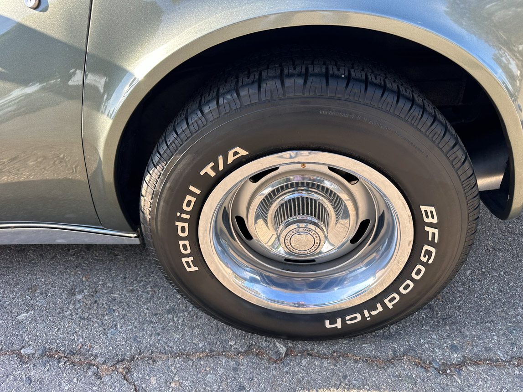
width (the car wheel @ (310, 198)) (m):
0.64
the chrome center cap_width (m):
0.09
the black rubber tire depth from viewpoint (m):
1.17
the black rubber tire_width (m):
0.59
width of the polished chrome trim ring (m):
0.43
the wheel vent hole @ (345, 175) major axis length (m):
0.06
